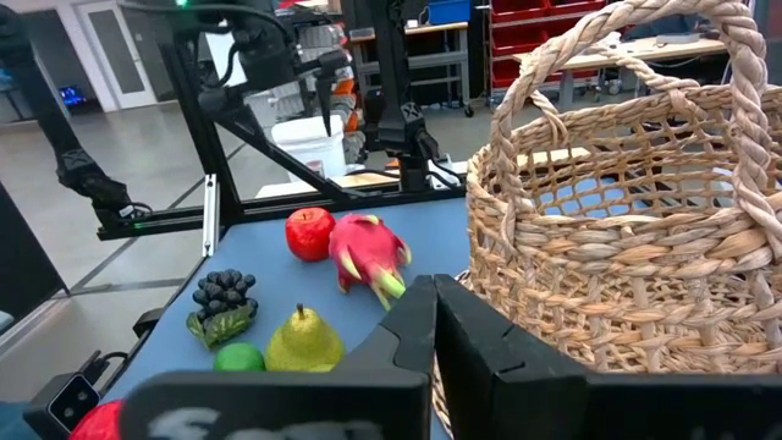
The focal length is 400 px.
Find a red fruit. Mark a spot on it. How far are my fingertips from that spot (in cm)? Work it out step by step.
Where the fingertips would meet: at (430, 289), depth: about 10.9 cm
Red fruit: at (310, 221), depth: about 57.9 cm
Forward = object depth - fingertip depth = 57.9 - 10.9 = 47.0 cm
Right of the fingertips: about -13.0 cm
Down from the fingertips: about -1.9 cm
Straight-line distance = sqrt(forward^2 + right^2 + down^2) = sqrt(47.0^2 + (-13.0)^2 + (-1.9)^2) = 48.8 cm
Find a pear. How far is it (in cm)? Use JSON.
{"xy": [306, 348], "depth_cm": 35.4}
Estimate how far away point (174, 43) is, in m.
0.58
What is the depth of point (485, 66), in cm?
406.0
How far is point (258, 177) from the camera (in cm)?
329.2
